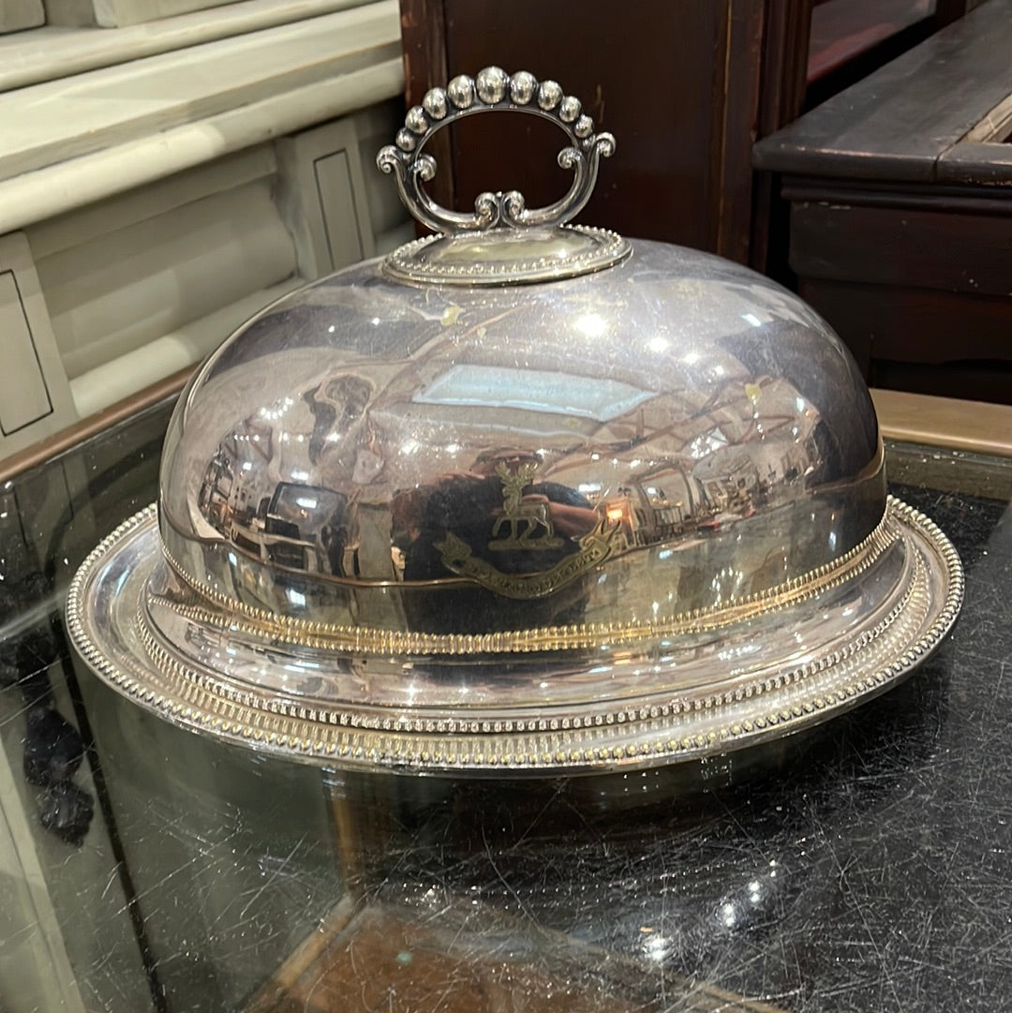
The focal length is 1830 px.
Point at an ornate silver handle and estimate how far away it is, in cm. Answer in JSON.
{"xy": [483, 101], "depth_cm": 94.0}
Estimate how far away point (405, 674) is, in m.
0.868
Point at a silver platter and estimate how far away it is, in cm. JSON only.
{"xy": [511, 710], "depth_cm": 85.4}
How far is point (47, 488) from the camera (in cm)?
122.0
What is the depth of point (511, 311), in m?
0.906
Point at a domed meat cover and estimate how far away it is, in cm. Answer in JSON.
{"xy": [517, 505], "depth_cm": 84.9}
